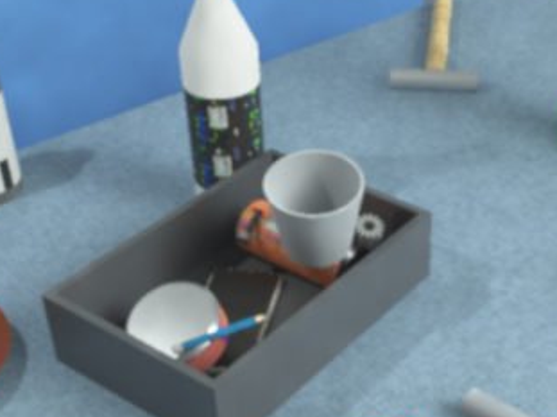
3D distance between the bottle at 219,70 and point 196,170 (centimetres) ... 12.9
more remote of the can at 179,323 and the hammer at 436,58 ... hammer
3D dist the cup at 314,194 to point 428,237 (centimetres) ... 11.8
viewer distance to the bottle at 219,70 (centimetres) ... 106.7
the cup at 314,194 distance from viewpoint (centimetres) ... 103.7
distance from the can at 179,323 to the hammer at 436,58 (centimetres) ... 61.2
depth of point 273,260 (centimetres) ... 107.9
point 196,170 distance to camera (centimetres) ... 115.2
